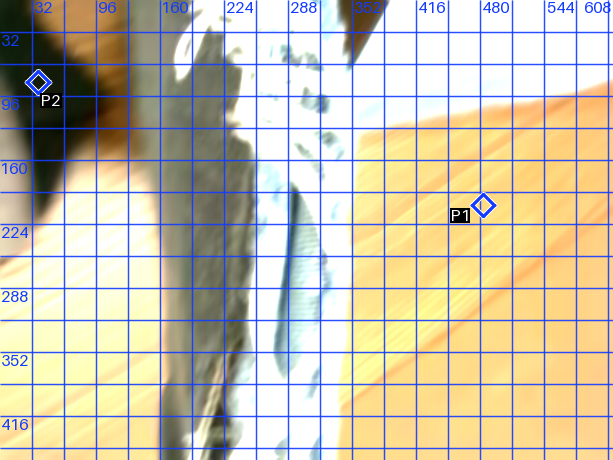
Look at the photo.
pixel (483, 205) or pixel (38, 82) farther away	Pixel (483, 205)
